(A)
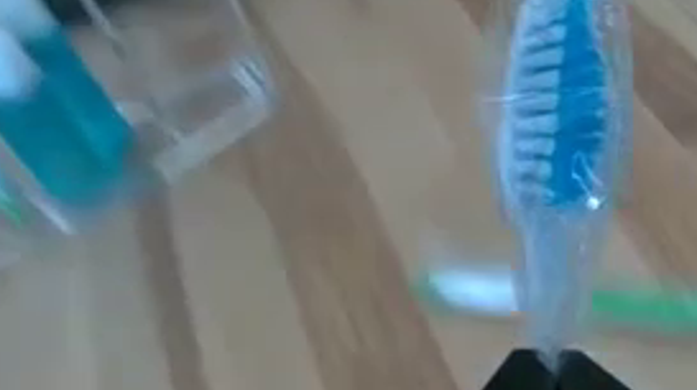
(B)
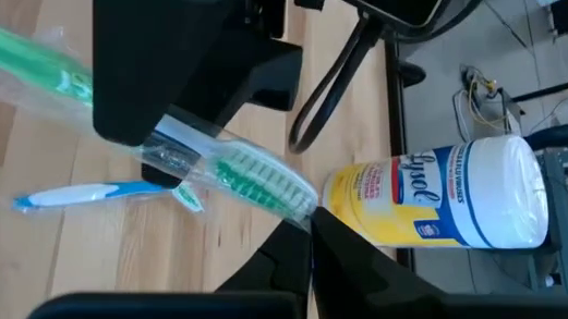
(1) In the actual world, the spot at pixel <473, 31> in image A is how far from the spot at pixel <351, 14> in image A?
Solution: around 3.0 inches
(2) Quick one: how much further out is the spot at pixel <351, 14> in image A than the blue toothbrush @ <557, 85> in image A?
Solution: around 14.9 inches
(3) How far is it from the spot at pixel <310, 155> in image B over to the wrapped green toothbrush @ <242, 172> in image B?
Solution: around 13.9 inches
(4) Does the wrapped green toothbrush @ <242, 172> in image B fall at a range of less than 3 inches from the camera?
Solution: no
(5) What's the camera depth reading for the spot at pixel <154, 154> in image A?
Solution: around 17.5 inches
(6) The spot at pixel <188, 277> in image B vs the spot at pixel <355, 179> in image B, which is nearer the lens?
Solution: the spot at pixel <188, 277> in image B
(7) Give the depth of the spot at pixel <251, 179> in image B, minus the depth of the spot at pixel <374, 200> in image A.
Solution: -10.8 inches
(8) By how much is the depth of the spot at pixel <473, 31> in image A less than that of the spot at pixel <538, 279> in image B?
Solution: 94.9 inches
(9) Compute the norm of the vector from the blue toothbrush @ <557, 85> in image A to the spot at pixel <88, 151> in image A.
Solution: around 13.9 inches
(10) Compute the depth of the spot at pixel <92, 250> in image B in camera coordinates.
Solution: around 10.6 inches
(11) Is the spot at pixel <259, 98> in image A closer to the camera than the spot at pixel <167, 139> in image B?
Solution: no
